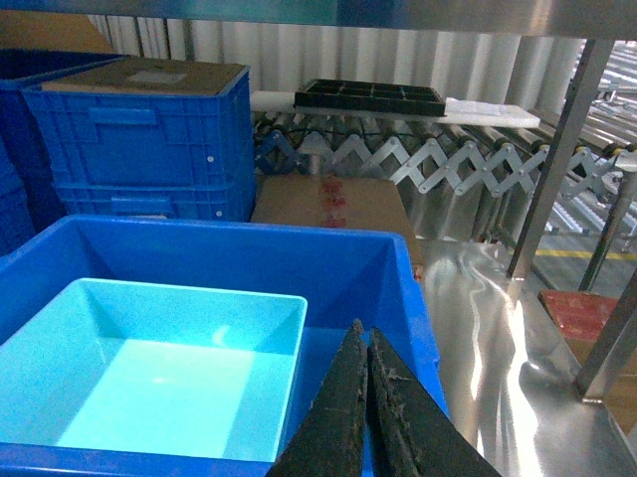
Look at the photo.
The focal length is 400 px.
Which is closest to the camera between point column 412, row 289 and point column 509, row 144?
Point column 412, row 289.
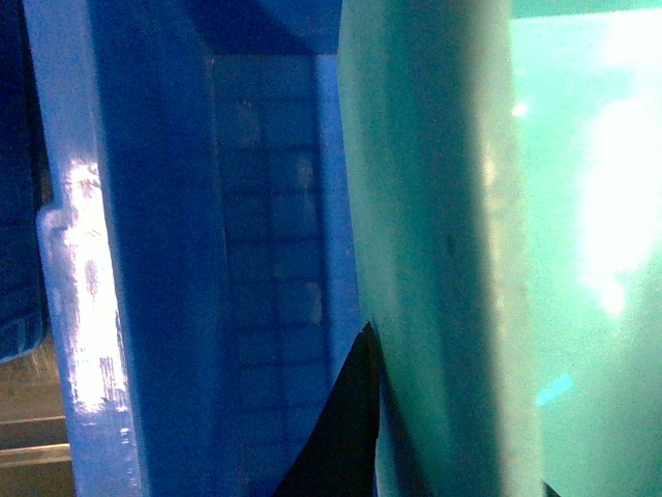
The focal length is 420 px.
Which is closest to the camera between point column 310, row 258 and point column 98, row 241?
Point column 98, row 241.
